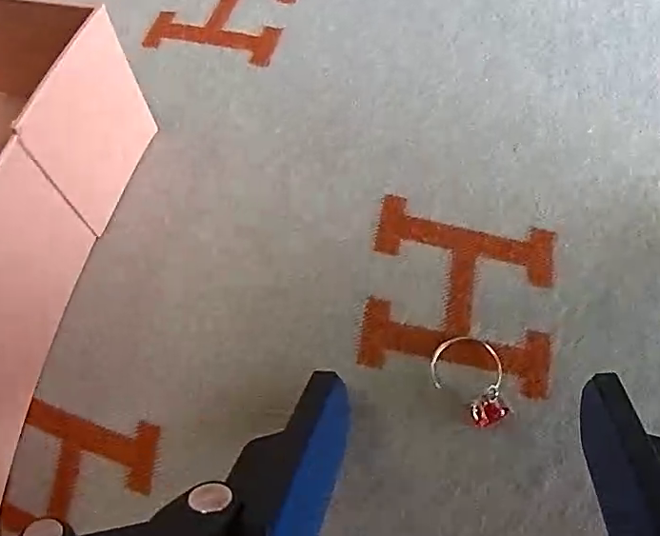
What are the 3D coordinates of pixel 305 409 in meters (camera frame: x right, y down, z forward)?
(-0.005, 0.027, 0.109)

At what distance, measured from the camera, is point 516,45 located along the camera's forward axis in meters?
0.168

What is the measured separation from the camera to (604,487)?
94mm

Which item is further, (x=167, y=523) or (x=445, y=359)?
(x=445, y=359)

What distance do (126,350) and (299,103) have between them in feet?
0.268

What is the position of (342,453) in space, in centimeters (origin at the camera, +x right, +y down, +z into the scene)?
(0.2, 3.8, 11.7)

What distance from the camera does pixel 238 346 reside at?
0.137 m

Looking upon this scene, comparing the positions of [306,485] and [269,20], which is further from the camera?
[269,20]

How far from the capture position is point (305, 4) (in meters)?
0.178

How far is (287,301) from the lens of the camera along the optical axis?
14.1cm

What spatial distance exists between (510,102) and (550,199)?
3.3 cm

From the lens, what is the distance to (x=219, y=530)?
0.077 meters

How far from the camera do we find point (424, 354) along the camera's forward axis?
134 mm

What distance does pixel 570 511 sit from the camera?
0.117 m

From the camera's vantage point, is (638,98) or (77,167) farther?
(638,98)

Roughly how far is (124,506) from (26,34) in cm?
11.9

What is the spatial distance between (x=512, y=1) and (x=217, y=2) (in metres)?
0.100

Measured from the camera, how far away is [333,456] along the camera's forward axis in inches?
4.36

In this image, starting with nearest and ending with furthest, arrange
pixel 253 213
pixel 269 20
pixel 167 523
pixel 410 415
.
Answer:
pixel 167 523, pixel 410 415, pixel 253 213, pixel 269 20

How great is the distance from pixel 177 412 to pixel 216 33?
0.114 metres

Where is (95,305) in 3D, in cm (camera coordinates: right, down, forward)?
(-6.1, 1.0, 14.3)

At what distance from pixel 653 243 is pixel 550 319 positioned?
0.039m

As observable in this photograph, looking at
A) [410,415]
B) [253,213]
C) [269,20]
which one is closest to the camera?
[410,415]
